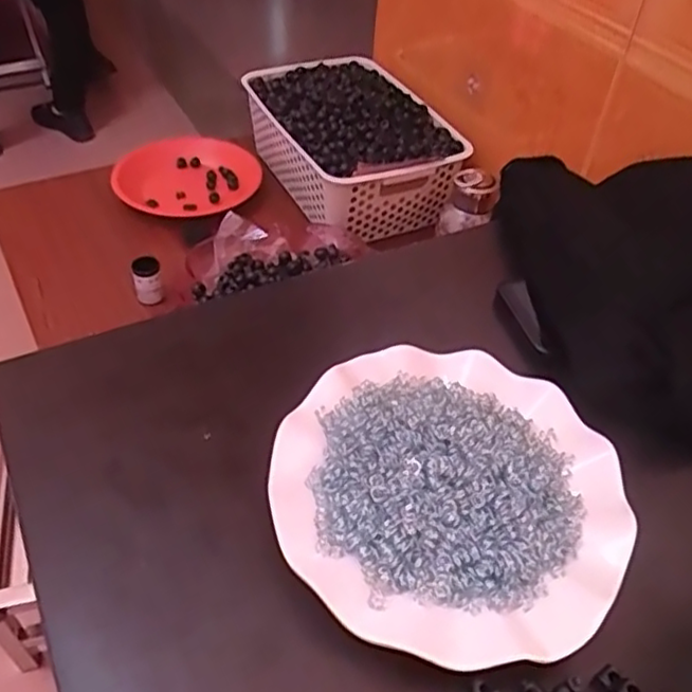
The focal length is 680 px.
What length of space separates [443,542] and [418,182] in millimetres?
574

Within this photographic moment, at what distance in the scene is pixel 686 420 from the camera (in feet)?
1.351

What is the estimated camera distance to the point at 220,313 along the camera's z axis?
1.530 feet

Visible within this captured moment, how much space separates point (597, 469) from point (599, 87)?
48.9 centimetres

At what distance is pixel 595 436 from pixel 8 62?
202.0 centimetres

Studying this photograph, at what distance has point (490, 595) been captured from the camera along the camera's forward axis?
32.5 centimetres

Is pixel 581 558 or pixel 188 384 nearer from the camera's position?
pixel 581 558

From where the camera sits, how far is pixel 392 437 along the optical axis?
0.370m

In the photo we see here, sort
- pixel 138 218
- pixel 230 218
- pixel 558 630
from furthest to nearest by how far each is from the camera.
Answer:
pixel 138 218 → pixel 230 218 → pixel 558 630

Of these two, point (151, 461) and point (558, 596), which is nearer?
point (558, 596)

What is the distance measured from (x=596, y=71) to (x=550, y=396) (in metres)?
0.451

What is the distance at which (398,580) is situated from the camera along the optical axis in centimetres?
32.8

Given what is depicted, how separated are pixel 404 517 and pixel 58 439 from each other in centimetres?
20.6

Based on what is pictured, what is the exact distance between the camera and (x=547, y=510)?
0.350m

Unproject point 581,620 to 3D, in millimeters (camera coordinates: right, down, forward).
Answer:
(109, 127, 314)

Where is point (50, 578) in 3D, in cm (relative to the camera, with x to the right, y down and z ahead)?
(-14.6, 11.5, 33.6)

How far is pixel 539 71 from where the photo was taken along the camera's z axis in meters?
0.754

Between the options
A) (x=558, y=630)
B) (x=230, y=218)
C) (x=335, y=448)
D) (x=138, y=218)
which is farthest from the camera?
(x=138, y=218)

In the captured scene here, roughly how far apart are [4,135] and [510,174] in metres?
1.675

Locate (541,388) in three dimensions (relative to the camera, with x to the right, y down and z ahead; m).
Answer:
(0.119, 0.026, 0.414)

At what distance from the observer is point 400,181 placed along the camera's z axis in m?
0.811

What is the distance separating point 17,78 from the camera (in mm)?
1975
